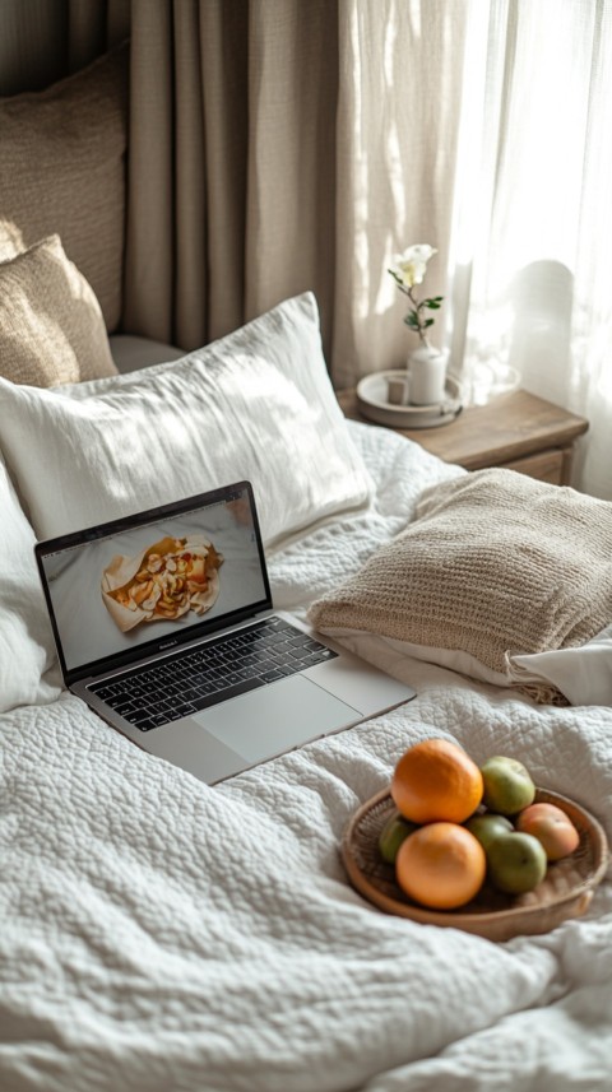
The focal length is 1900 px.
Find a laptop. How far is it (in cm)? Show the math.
Position in the image: (196, 640)
Edge pixels: (46, 540), (339, 729)
Size in pixels = √((339 − 46)² + (729 − 540)²) = 349 px
True size ≈ 38.1 cm
Depth = focal length × true size / size in pixels = 1900 × 38.1 / 349 = 207.4 cm
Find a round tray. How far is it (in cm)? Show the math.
Position in the image: (408, 412)
Edge pixels: (357, 396), (460, 410)
Size in pixels = √((460 − 357)² + (410 − 396)²) = 104 px
True size ≈ 15.4 cm
Depth = focal length × true size / size in pixels = 1900 × 15.4 / 104 = 281.3 cm
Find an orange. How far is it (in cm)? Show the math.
Position in the image: (436, 783)
Edge pixels: (392, 779), (483, 788)
Size in pixels = √((483 − 392)² + (788 − 779)²) = 91 px
True size ≈ 8.5 cm
Depth = focal length × true size / size in pixels = 1900 × 8.5 / 91 = 177.5 cm
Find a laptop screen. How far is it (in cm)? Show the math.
Position in the image: (153, 579)
Edge pixels: (51, 619), (258, 535)
Size in pixels = √((258 − 51)² + (619 − 535)²) = 223 px
True size ≈ 24.7 cm
Depth = focal length × true size / size in pixels = 1900 × 24.7 / 223 = 210.4 cm
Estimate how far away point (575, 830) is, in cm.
180.3
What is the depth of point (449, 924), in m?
1.712
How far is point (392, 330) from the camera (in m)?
2.942
